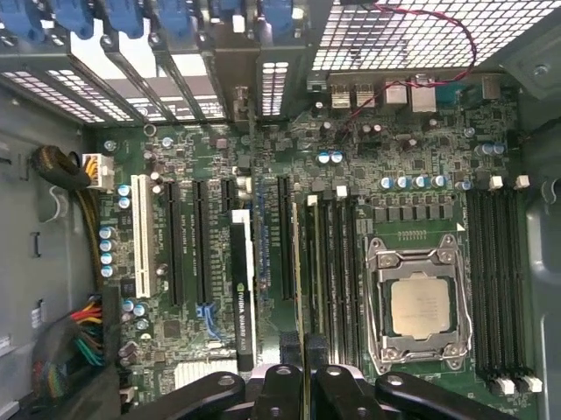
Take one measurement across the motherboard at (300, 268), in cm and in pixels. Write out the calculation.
Actual span ≈ 30.7 cm
Edge pixels: (106, 281), (519, 255)
Span in pixels = √((519 - 106)² + (281 - 255)²) = 414 px
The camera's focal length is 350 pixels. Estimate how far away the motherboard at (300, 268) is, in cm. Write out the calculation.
Depth = focal length × actual span / span in pixels = 350 × 30.7 / 414 = 26.0 cm
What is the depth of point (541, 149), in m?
0.248
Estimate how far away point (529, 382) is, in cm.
24.6
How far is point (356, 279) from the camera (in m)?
0.256
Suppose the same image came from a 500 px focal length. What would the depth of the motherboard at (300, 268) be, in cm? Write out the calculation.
Depth = focal length × actual span / span in pixels = 500 × 30.7 / 414 = 37.1 cm
